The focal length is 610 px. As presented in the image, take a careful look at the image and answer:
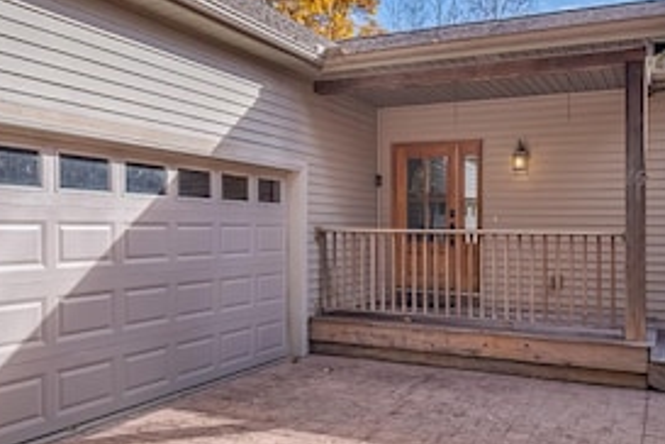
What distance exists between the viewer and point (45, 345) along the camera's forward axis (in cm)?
436

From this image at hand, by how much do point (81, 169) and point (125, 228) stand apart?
57 centimetres

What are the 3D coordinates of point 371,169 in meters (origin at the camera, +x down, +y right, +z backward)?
(-0.71, 0.59, -8.20)

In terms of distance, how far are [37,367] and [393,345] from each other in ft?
11.2

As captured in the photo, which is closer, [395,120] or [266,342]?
[266,342]

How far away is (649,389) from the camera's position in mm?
5180

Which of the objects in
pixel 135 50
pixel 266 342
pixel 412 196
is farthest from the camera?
pixel 412 196

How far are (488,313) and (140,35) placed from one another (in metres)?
4.61

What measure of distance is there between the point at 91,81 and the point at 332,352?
147 inches

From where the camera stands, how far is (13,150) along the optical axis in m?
4.21

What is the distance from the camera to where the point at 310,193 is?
692 centimetres

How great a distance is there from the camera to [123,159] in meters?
4.94

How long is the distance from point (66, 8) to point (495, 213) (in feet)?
17.2

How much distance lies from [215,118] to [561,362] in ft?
12.9

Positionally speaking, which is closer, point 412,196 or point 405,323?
point 405,323

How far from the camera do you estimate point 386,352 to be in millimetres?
6479

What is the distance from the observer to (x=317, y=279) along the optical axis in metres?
7.09

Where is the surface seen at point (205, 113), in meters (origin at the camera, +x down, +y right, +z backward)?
(-0.97, -1.08, -5.56)

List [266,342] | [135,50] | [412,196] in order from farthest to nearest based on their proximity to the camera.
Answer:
[412,196]
[266,342]
[135,50]

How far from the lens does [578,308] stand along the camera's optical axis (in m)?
6.94

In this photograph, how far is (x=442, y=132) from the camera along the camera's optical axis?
7927mm

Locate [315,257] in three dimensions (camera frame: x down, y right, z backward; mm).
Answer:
(407, -142, -7006)

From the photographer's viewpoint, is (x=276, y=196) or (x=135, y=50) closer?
(x=135, y=50)
